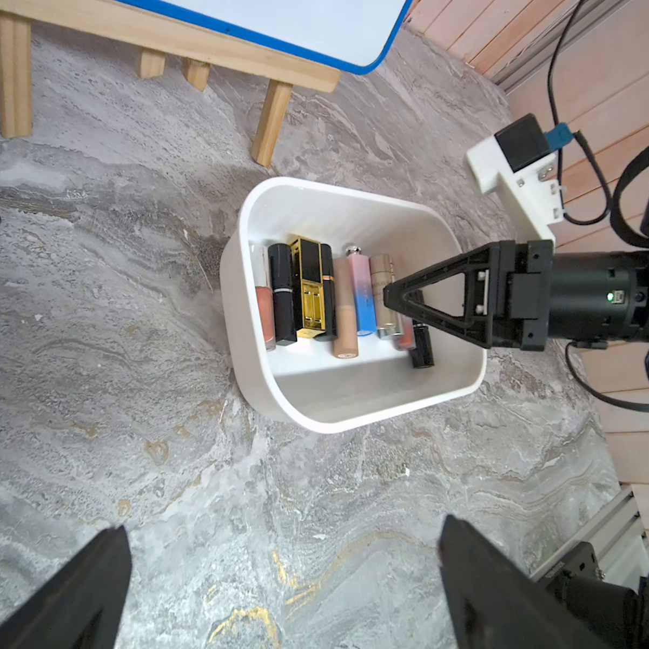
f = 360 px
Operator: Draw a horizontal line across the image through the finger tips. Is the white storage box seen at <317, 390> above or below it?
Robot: above
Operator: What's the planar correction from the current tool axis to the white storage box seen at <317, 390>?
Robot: right: 2.7 cm, then down: 8.8 cm
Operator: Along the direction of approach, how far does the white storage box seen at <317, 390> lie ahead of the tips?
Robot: 18.5 cm
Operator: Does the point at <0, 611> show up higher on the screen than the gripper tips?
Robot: no
